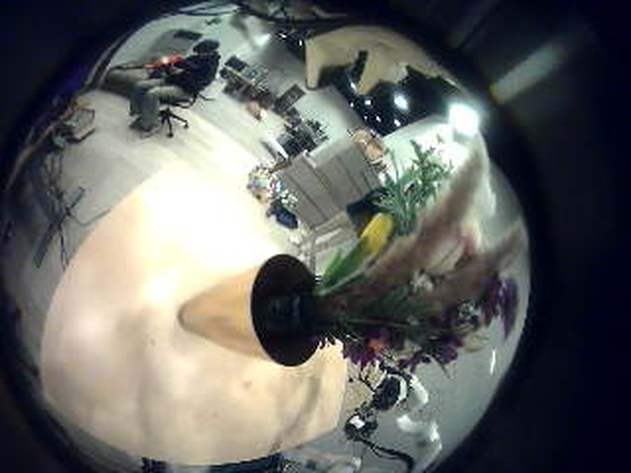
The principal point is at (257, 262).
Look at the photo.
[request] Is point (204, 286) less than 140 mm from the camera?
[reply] no
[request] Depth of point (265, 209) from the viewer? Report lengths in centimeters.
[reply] It's roughly 188.7 cm from the lens.
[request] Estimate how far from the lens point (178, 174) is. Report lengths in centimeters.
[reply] It's about 34.4 cm away.
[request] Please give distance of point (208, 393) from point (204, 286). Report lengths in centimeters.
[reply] About 23.1 cm.
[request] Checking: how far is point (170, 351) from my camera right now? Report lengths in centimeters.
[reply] Approximately 22.1 cm.
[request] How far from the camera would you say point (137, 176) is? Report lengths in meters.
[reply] Somewhere near 0.853 m.
